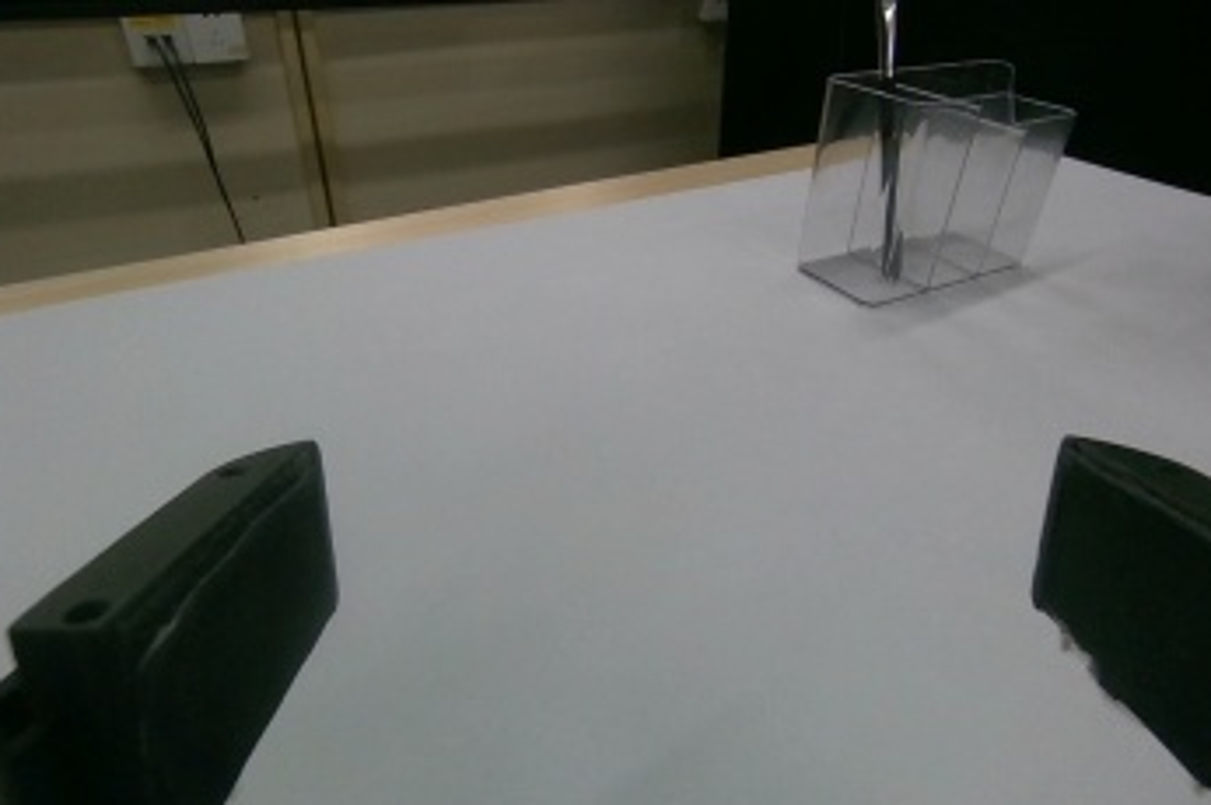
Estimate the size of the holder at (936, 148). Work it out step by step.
Physical span ≈ 12.7 cm
Opposite edges: (917, 291), (957, 63)
Span in the image = √((957 − 917)² + (291 − 63)²) = 231 px
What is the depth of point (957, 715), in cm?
19.6
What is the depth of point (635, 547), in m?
0.24
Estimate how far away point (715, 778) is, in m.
0.18
